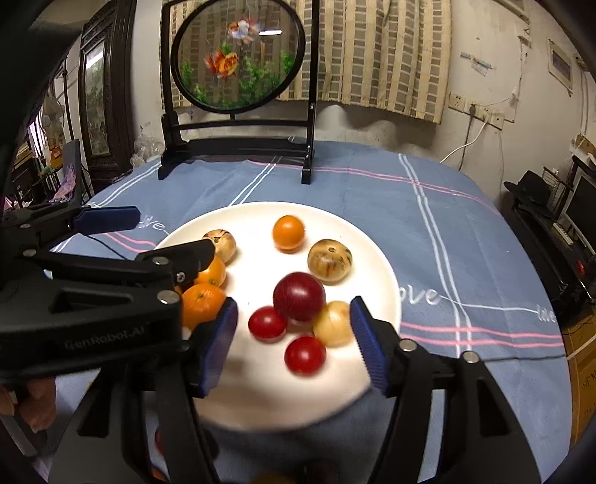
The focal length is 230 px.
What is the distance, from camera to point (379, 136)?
0.941 metres

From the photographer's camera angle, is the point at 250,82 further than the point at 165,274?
Yes

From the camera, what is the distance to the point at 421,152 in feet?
3.004

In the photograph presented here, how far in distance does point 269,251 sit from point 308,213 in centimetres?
6.9

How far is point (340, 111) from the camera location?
0.918 m

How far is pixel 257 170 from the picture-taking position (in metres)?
0.464

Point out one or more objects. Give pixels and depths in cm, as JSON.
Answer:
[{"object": "yellow fruit", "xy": [333, 323], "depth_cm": 16.3}, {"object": "white plate", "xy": [380, 261], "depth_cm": 21.8}, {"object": "orange", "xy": [288, 232], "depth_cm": 24.5}, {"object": "brown fruit", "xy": [330, 260], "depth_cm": 21.4}, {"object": "black stand", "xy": [238, 56], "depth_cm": 33.6}, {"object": "dark red plum", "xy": [299, 296], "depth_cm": 15.5}]

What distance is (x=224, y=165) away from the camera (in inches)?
18.43

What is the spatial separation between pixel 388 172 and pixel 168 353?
0.480 m

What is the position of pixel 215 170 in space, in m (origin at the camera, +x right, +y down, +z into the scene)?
(-0.167, -0.154, 0.446)

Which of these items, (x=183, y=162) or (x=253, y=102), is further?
(x=183, y=162)

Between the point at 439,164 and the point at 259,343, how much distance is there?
61.2cm

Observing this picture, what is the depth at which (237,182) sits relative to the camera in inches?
16.39

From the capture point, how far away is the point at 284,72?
13.93 inches

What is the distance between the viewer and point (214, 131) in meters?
1.100

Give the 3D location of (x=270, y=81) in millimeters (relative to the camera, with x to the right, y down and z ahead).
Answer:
(-48, -320, 369)

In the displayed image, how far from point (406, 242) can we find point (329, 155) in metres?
0.324

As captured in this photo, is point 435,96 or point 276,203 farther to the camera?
point 435,96
